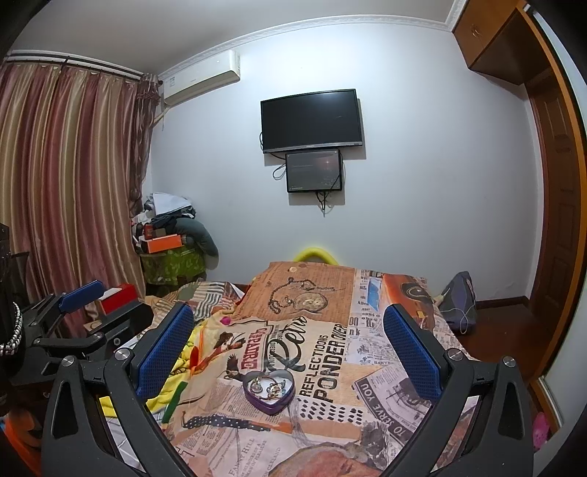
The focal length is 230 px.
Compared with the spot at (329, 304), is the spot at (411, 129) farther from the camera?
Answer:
yes
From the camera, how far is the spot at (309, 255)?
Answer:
I'd say 173 cm.
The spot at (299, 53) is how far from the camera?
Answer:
138 cm from the camera.
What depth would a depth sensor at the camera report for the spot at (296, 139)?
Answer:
Roughly 150 cm from the viewpoint.
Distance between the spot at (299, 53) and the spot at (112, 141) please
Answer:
183 cm or so.
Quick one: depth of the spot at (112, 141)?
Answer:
Depth: 147 cm.
